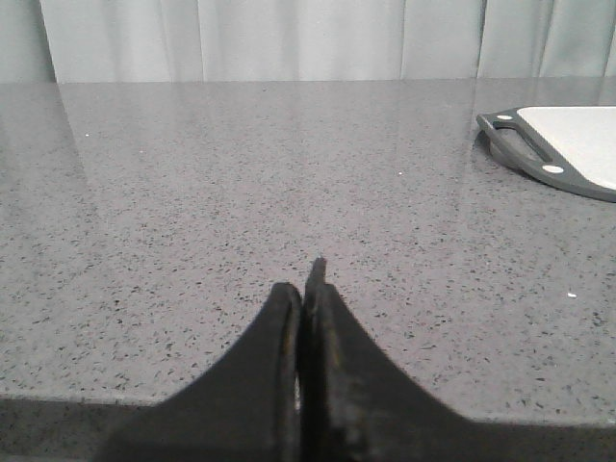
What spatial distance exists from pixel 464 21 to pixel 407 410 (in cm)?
74.3

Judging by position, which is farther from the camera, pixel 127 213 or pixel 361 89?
pixel 361 89

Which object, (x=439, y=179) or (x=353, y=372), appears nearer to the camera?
(x=353, y=372)

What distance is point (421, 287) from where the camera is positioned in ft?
0.839

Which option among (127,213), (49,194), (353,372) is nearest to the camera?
(353,372)

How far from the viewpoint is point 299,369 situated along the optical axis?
0.354 ft

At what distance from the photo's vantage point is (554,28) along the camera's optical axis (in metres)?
0.704

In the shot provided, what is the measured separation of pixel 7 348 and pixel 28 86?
2.355 ft

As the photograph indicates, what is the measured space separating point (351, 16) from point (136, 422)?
73.6 centimetres

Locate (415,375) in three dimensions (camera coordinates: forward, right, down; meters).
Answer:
(0.200, 0.045, 0.070)

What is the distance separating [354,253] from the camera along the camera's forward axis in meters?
0.289

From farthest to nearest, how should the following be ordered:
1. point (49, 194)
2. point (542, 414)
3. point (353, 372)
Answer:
point (49, 194), point (542, 414), point (353, 372)

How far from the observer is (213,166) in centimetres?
43.5

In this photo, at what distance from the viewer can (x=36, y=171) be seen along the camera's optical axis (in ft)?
1.431

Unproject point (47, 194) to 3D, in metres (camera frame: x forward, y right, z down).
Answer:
(0.387, -0.212, -0.012)

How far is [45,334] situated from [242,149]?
10.92 inches

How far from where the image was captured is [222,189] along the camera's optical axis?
1.267 feet

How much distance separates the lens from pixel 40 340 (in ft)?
0.751

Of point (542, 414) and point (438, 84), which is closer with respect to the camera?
point (542, 414)

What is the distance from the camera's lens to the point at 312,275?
0.127 metres

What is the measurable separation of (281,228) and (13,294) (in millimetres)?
160

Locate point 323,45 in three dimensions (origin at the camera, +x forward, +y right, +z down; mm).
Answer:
(740, 24, -256)

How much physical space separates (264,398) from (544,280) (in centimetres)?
23.3
